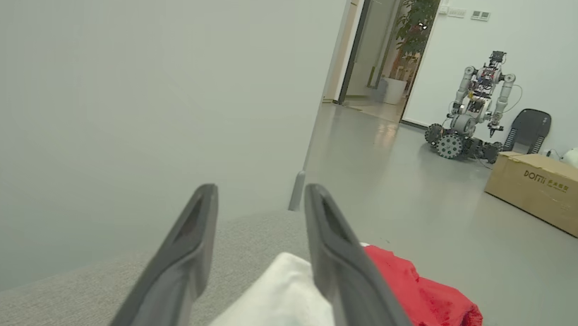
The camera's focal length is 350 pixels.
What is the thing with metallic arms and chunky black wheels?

A wheeled robot

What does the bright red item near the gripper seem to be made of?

Fabric

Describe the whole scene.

Two gripper fingers reach over a grey surface where white and red cloth-like items lie. Beyond a plain pale panel is a room with a shiny grey floor, where a wheeled robot, a dark chair and a brown cardboard box stand near a white wall. A doorway in the background shows a green plant in a pale pot.

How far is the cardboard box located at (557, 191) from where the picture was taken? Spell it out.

Two hundred fifteen centimetres

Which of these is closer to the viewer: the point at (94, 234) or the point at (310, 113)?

The point at (94, 234)

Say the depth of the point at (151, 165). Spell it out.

Seventy-two centimetres

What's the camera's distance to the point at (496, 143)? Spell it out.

Three hundred seventeen centimetres

